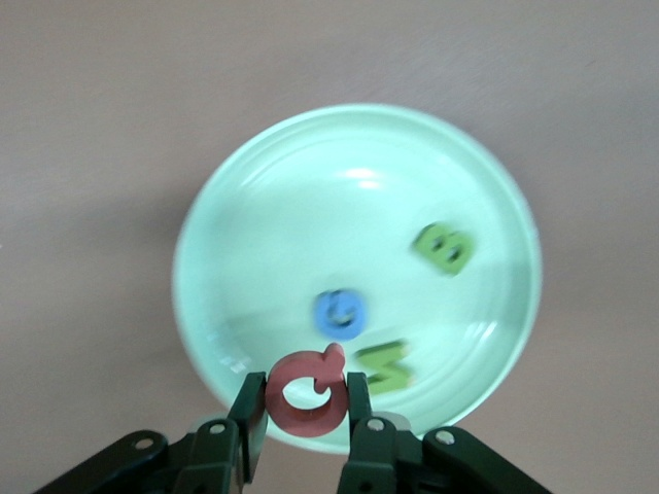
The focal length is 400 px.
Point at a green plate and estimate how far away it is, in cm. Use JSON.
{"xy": [325, 205], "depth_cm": 22.9}
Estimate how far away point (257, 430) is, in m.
0.138
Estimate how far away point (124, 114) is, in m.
0.219
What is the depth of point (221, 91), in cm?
21.7
